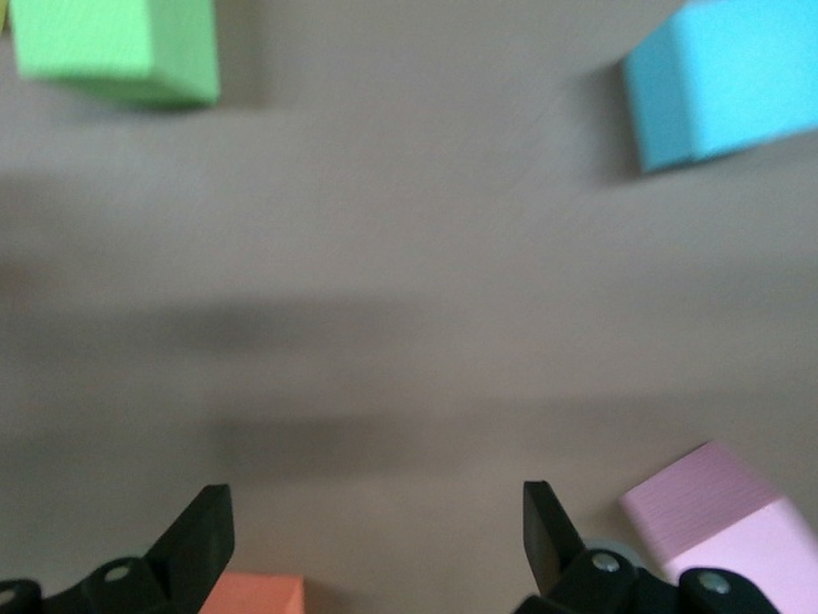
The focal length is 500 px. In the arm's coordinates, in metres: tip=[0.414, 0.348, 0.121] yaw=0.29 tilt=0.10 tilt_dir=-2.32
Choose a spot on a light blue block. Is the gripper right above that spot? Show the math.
Light blue block: at (722, 82)
Spot straight below the gripper: (409, 377)
Error right in the image ≈ 0.130 m
Error up in the image ≈ 0.142 m
Image right, in the arm's axes = (cos(yaw), sin(yaw)) = (cos(0.29), sin(0.29)) = (0.958, 0.286)
Image up, in the arm's axes = (-sin(yaw), cos(yaw)) = (-0.286, 0.958)
Move = error right × image right + error up × image up = 0.130 × (0.958, 0.286) + 0.142 × (-0.286, 0.958) = (0.084, 0.173) m
Target = tip + move = (0.414, 0.348) + (0.084, 0.173) = (0.498, 0.521) m
Distance to move = √(0.084² + 0.173²) = 0.192 m
Lined up (within 0.02 m)? 0.192 ≥ 0.02, so no
